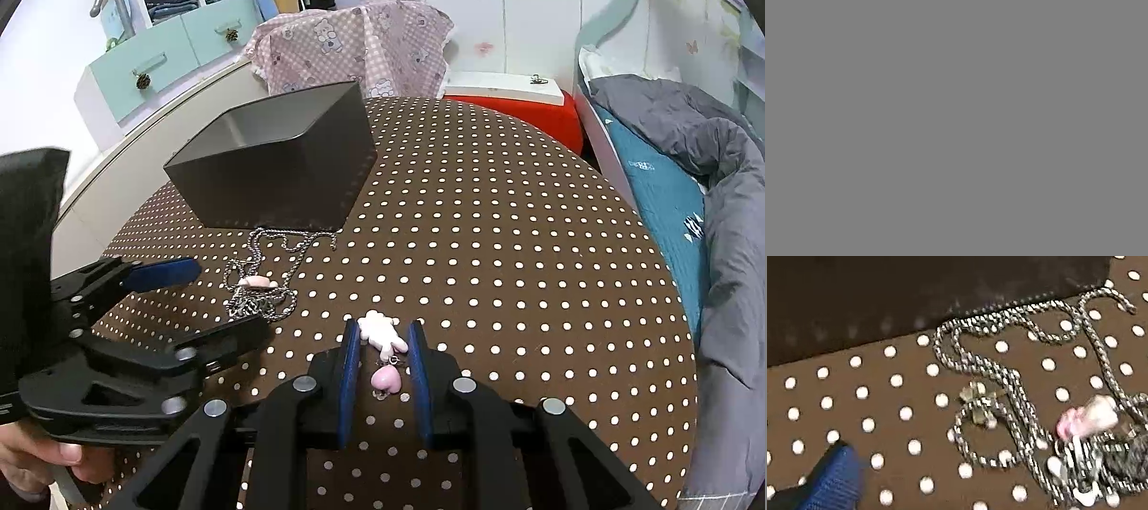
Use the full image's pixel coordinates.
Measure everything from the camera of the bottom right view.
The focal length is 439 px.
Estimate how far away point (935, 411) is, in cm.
12.8
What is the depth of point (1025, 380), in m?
0.136
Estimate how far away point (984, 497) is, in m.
0.113
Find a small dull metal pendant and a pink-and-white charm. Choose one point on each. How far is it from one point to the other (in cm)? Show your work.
Small dull metal pendant: at (976, 393), depth ≈ 13.2 cm
Pink-and-white charm: at (1088, 421), depth ≈ 11.9 cm
Gap across the image ≈ 3.3 cm
Depth gap = 13.2 - 11.9 = 1.3 cm
Distance = √(gap across the image² + depth gap²) = √(3.3² + 1.3²) = 3.5 cm
